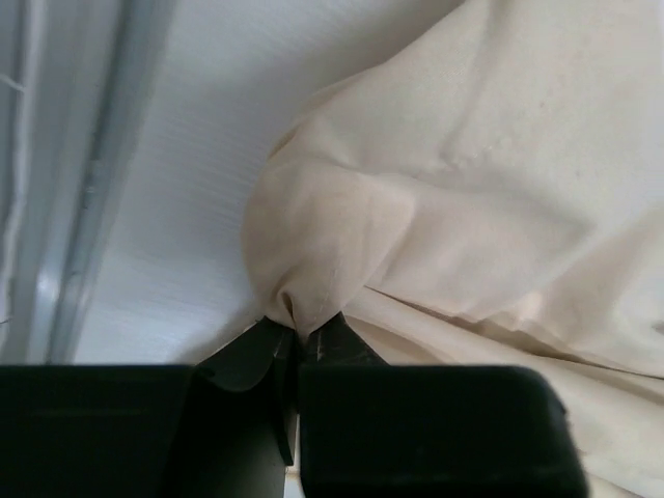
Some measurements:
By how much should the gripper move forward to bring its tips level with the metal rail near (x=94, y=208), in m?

0.024 m

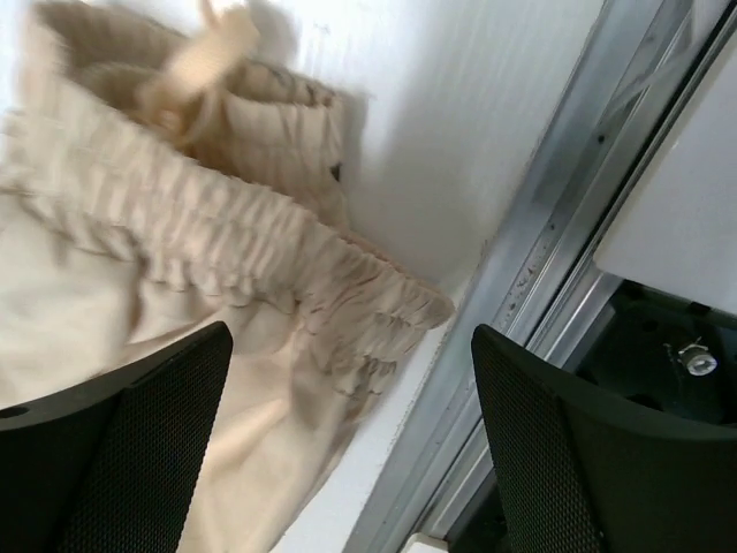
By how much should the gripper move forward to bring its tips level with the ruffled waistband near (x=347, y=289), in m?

0.018 m

